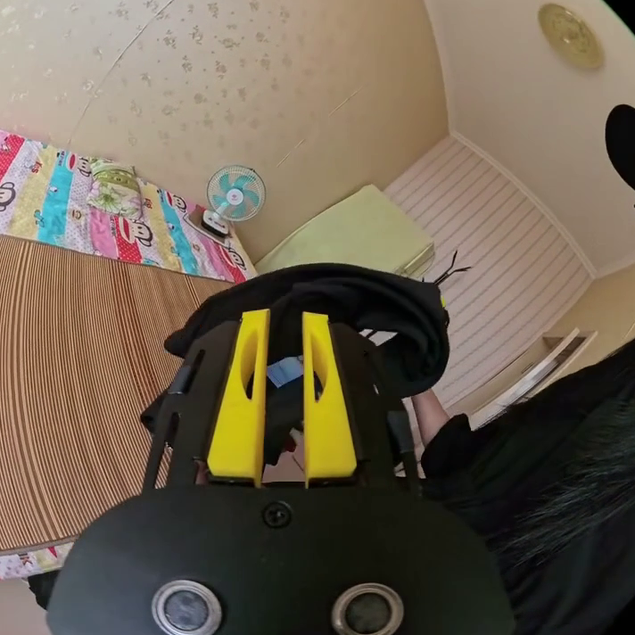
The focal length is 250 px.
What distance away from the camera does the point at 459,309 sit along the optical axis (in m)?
2.09

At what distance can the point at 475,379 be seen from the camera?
1.97 metres

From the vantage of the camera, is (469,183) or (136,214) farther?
(469,183)

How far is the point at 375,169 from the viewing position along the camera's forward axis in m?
2.16

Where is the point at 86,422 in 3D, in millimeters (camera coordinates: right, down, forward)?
(-479, 222, 350)

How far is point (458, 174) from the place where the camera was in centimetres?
217.2

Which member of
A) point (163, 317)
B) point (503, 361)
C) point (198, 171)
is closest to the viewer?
point (163, 317)

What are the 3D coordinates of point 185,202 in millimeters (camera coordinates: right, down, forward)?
(-833, -749, 1370)

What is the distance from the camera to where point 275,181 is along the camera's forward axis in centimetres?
171.8

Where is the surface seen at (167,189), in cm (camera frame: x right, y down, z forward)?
(-90.8, -80.3, 124.5)

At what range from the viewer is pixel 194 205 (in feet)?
4.73

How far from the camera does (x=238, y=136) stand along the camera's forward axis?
1.26 meters

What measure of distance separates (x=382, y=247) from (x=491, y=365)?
56.67 inches

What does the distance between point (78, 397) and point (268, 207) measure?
1.86 m

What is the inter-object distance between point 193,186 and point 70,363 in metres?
1.38

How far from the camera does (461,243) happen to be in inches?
83.91

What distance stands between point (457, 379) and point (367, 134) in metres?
2.23

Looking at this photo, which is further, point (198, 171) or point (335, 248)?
point (335, 248)

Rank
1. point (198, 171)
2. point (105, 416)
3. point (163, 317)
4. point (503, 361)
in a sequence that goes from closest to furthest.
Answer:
1. point (105, 416)
2. point (163, 317)
3. point (198, 171)
4. point (503, 361)

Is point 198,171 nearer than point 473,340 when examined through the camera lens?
Yes

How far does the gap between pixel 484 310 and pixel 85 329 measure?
2613 mm

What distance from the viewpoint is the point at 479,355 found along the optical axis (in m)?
1.99

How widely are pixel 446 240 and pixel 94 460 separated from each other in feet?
8.91
